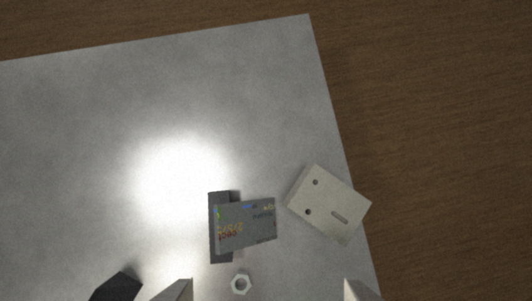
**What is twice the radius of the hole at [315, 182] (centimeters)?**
about 0.9 cm

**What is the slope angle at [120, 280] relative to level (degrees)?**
about 90°

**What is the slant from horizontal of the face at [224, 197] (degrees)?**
about 0°

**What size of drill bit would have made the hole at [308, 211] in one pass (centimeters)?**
about 1.0 cm

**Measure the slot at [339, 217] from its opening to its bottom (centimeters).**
about 0.8 cm

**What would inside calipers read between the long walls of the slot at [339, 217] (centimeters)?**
about 0.8 cm

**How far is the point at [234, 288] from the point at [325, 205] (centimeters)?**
about 20.9 cm

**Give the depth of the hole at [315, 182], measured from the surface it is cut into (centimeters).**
about 1.3 cm

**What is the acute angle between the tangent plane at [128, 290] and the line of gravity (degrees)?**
about 30°

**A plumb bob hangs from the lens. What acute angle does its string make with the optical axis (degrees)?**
about 9°

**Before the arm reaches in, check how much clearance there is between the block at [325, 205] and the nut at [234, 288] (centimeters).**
about 13.3 cm

